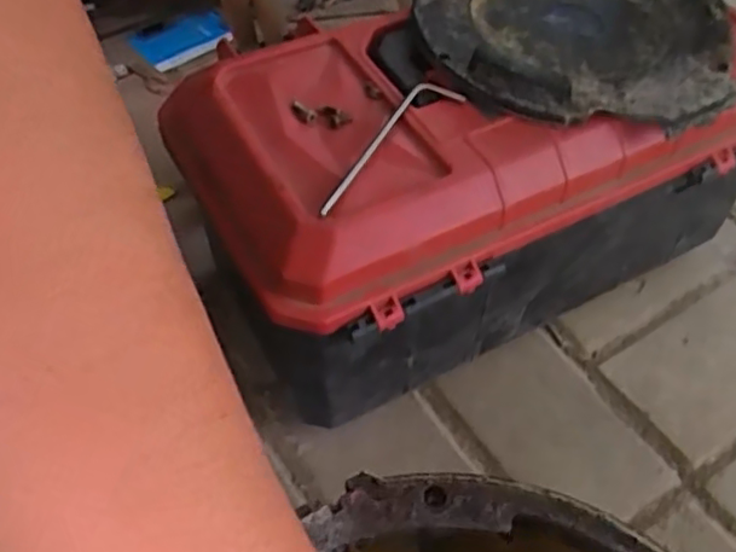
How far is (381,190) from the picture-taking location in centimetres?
36.5

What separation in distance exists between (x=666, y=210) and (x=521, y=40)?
0.14 metres

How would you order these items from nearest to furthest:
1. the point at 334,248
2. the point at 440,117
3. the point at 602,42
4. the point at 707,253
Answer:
the point at 334,248, the point at 440,117, the point at 602,42, the point at 707,253

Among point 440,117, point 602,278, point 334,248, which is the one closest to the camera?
point 334,248

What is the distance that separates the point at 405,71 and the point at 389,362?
0.538ft

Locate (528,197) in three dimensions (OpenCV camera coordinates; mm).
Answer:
(83, -40, 381)

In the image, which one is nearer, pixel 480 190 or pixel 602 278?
pixel 480 190

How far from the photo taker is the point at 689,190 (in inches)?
18.14

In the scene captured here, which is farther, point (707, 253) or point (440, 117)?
point (707, 253)

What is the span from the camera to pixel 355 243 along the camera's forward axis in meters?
0.35

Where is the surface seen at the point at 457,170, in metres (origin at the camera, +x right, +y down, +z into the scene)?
(0.045, -0.052, 0.371)

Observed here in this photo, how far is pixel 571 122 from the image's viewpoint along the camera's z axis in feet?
1.27

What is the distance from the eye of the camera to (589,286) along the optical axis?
493 millimetres

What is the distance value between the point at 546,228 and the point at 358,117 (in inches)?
4.60

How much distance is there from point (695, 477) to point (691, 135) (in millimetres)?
207

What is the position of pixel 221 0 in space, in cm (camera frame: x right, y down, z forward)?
(-11.3, -21.4, 58.7)

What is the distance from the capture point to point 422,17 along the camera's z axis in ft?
1.44

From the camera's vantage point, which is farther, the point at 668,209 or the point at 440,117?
the point at 668,209

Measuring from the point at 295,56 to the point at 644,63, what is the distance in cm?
20.0

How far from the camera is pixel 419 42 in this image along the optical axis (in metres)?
0.42

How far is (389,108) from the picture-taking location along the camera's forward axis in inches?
15.85

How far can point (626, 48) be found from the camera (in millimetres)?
429

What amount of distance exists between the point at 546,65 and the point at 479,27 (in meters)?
0.05
